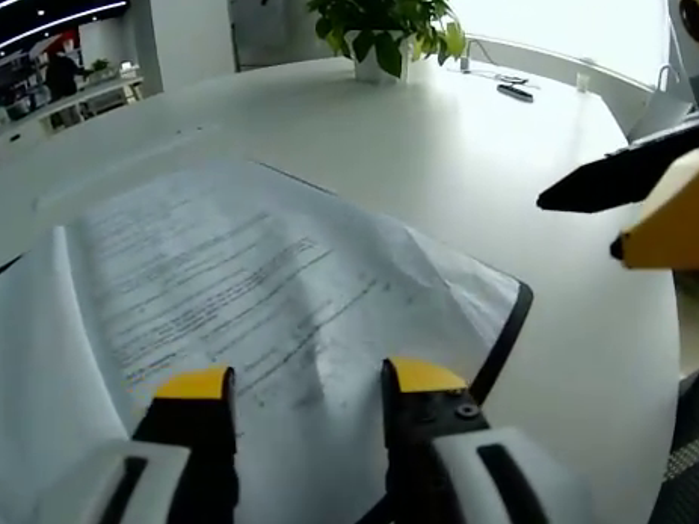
Which is at a greater distance from the camera, pixel (343, 343) or the printed page at (227, 269)?
printed page at (227, 269)
How far is the printed page at (227, 269) away from pixel (450, 104) in centimeters?
51.6
Which is farther from the spot the photo was taken from, pixel (192, 349) or pixel (450, 104)?
pixel (450, 104)
